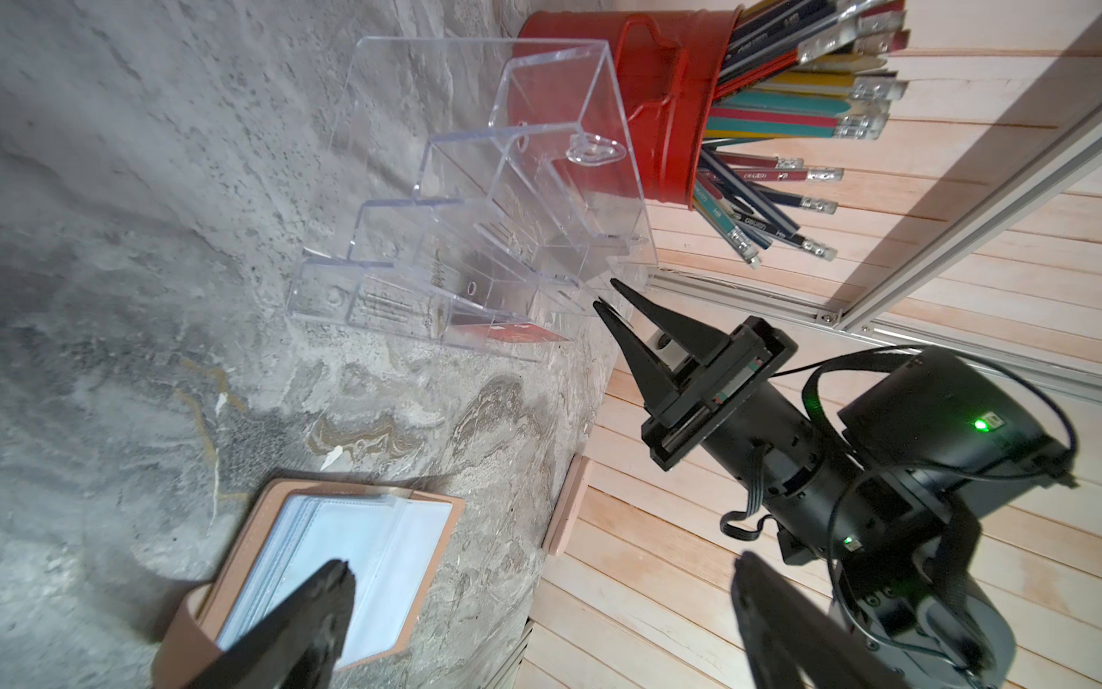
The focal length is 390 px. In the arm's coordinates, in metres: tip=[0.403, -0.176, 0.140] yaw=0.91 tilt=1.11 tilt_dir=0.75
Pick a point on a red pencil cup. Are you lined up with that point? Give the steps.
Red pencil cup: at (667, 46)
Where the gripper would land, going straight down: (224, 411)
Gap right in the picture: about 0.195 m
Gap up in the picture: about 0.103 m
Picture right, in the arm's axes = (cos(yaw), sin(yaw)) = (cos(0.91), sin(0.91)) = (0.614, 0.790)
Picture up, in the arm's axes = (-sin(yaw), cos(yaw)) = (-0.790, 0.614)
Move = gap right * picture right + gap up * picture up = 0.195 * (0.614, 0.790) + 0.103 * (-0.790, 0.614) = (0.038, 0.217) m
New position = tip + move = (0.403, -0.176) + (0.038, 0.217) = (0.441, 0.041) m
Distance to move = sqrt(0.038^2 + 0.217^2) = 0.220 m
Lined up (within 0.02 m)? 0.220 >= 0.02, so no
